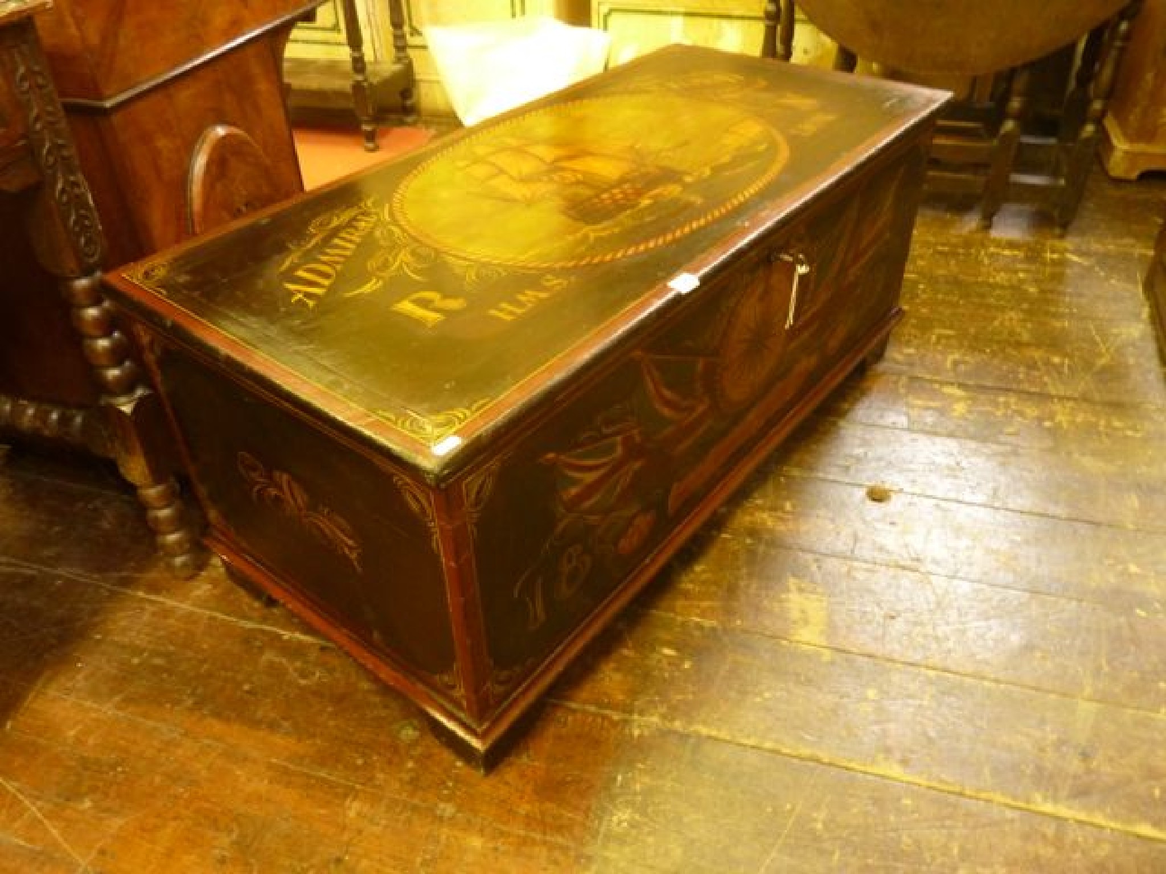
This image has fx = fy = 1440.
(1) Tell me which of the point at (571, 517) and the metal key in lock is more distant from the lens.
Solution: The metal key in lock
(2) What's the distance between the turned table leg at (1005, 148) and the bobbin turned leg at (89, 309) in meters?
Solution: Around 1.74m
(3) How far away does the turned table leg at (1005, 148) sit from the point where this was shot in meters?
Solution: Around 2.70m
